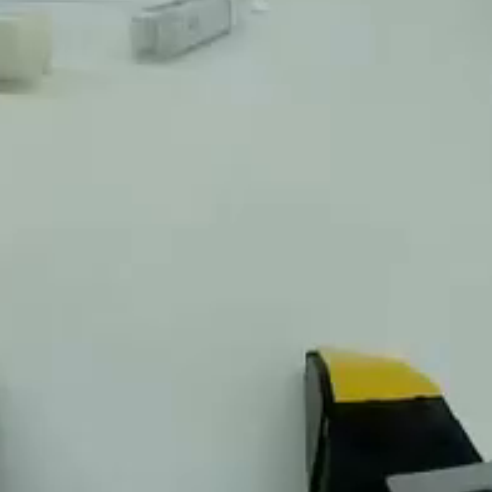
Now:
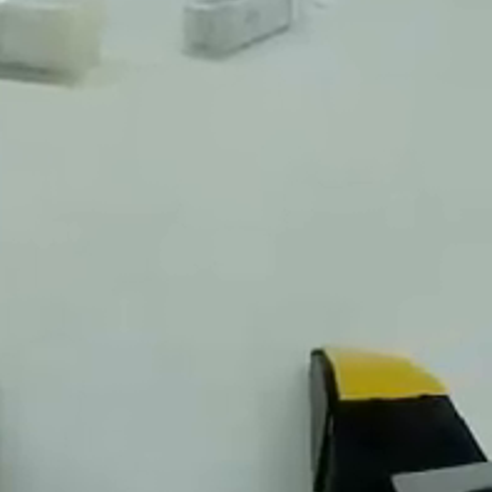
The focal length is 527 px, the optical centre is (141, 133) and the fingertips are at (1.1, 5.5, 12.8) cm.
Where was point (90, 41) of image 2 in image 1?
[43, 51]
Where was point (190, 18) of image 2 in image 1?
[137, 26]
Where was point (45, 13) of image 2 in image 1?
out of view
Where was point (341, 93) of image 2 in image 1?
[283, 96]
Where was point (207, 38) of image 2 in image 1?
[154, 44]
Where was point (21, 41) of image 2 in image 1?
out of view
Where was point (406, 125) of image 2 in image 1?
[348, 125]
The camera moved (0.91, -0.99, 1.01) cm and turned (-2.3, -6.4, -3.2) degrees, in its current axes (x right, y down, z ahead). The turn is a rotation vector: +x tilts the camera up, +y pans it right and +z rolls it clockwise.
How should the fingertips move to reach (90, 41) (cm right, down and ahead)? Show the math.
In image 1: (43, 51)
Lens distortion: too large to triangulate
Estimated depth ≈ 30.1 cm
Right of the camera = (x - centre x) · depth / focal length = (90 - 141) · 30.1 / 527 = -2.9 cm
Down from the camera = (y - centre y) · depth / focal length = (41 - 133) · 30.1 / 527 = -5.3 cm
Offset = (right, down, depth) - fingertips = (-2.9, -5.3, 30.1) - (1.1, 5.5, 12.8) = (-4.0, -10.8, 17.3) cm
Between the fingers? no
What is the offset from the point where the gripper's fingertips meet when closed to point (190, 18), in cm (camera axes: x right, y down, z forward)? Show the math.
In image 1: (137, 26)
Lens distortion: too large to triangulate
Estimated depth ≈ 32.7 cm
Right of the camera ≈ 3.0 cm
Down from the camera ≈ -7.3 cm
Offset = (right, down, depth) - fingertips = (3.0, -7.3, 32.7) - (1.1, 5.5, 12.8) = (1.9, -12.8, 19.9) cm
Between the fingers? no
